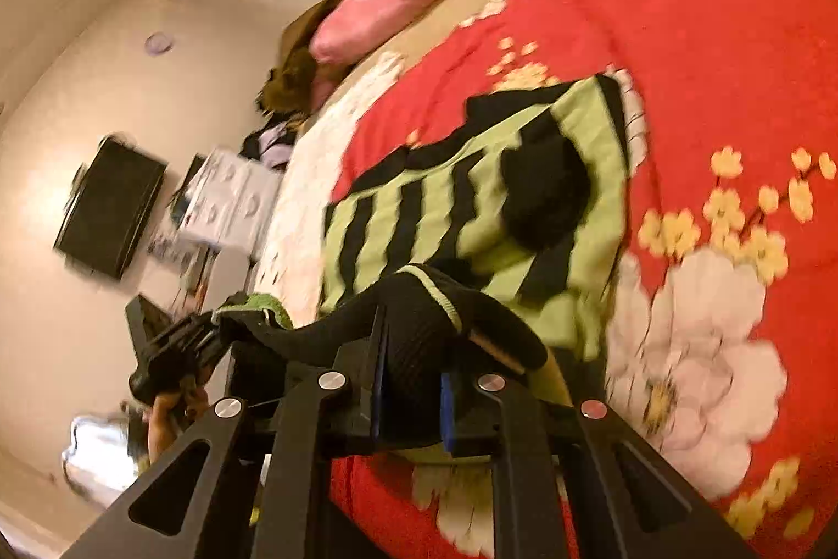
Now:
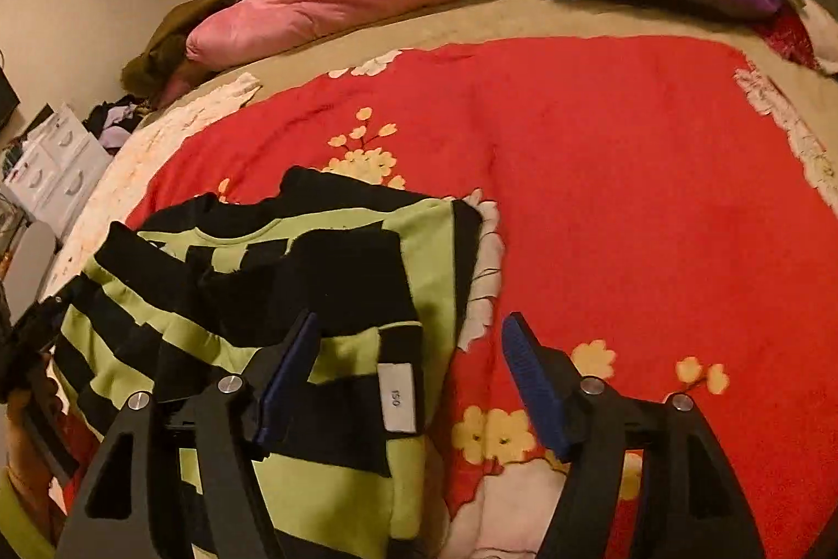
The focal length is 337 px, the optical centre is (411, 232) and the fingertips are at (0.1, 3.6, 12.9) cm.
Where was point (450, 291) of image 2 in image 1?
[612, 137]
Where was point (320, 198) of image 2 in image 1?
[498, 112]
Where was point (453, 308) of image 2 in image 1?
[618, 149]
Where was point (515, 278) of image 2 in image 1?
[655, 116]
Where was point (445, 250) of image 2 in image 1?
[600, 111]
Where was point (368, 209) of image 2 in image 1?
[537, 104]
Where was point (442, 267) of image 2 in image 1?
[602, 123]
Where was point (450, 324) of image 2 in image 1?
[619, 159]
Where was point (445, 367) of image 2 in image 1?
[623, 191]
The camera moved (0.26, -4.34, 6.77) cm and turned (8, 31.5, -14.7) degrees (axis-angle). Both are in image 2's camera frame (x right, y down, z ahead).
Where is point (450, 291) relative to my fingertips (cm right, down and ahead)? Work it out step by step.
Same point in image 1: (612, 137)
Lens distortion: too large to triangulate
Depth ≈ 17.5 cm
Right of the camera = (x - centre x) · depth / focal length = (450 - 411) · 17.5 / 337 = 2.0 cm
Down from the camera = (y - centre y) · depth / focal length = (291 - 232) · 17.5 / 337 = 3.1 cm
From the fingertips = (right, down, depth) - fingertips = (2.0, 3.1, 17.5) - (0.1, 3.6, 12.9) = (1.9, -0.5, 4.6) cm
Between the fingers? no
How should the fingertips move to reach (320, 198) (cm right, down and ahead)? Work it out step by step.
Same point in image 1: (498, 112)
Lens distortion: too large to triangulate
Depth ≈ 25.4 cm
Right of the camera ≈ -7.0 cm
Down from the camera ≈ -2.7 cm
From the fingertips = (right, down, depth) - fingertips = (-7.0, -2.7, 25.4) - (0.1, 3.6, 12.9) = (-7.1, -6.3, 12.5) cm
Between the fingers? no
